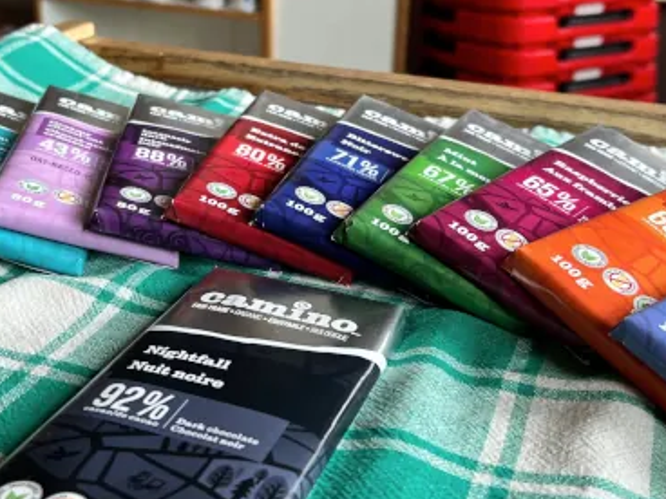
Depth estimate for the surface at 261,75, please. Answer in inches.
Approx. 35.8 in.
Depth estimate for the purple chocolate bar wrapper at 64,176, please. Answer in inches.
Approx. 26.3 in.
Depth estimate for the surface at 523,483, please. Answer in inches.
Approx. 19.9 in.
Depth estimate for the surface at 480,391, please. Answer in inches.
Approx. 22.0 in.
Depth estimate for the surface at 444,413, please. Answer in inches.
Approx. 21.3 in.
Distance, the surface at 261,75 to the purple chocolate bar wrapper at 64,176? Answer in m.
Approx. 0.266 m.
